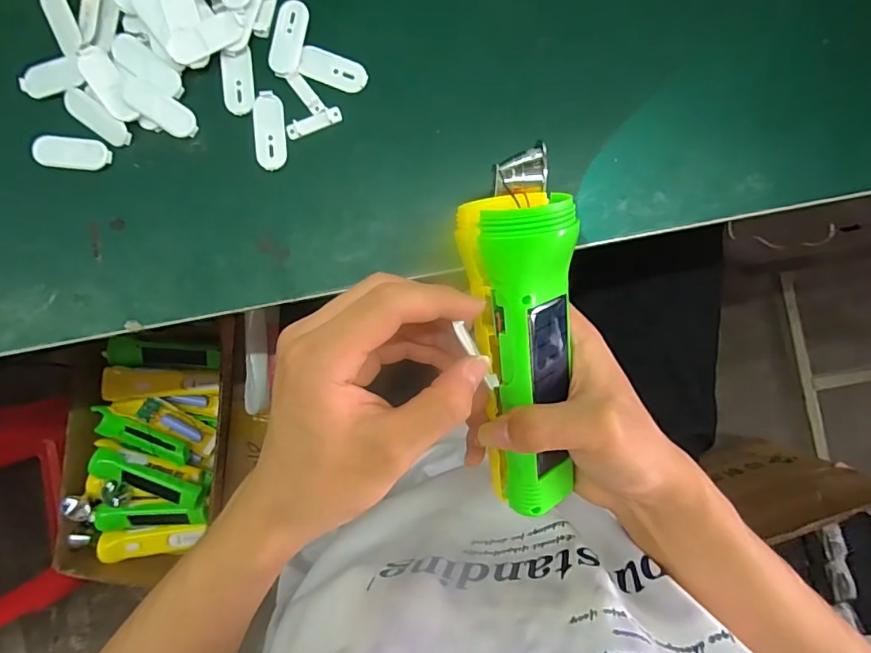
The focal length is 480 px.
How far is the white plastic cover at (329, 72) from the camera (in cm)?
31.4
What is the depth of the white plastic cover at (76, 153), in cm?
31.3
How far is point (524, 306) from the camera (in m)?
0.22
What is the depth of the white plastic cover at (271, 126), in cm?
31.6
